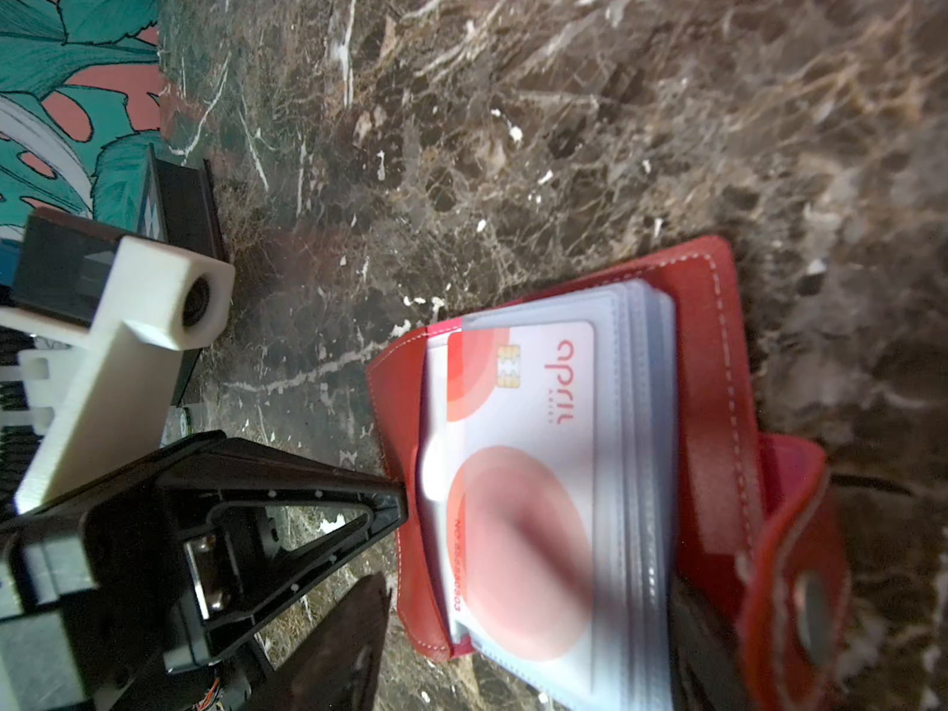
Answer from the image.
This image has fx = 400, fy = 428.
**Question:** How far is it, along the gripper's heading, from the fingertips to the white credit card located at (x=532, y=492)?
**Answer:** about 1.2 cm

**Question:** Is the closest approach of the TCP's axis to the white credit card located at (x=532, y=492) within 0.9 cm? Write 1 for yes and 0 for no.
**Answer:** 0

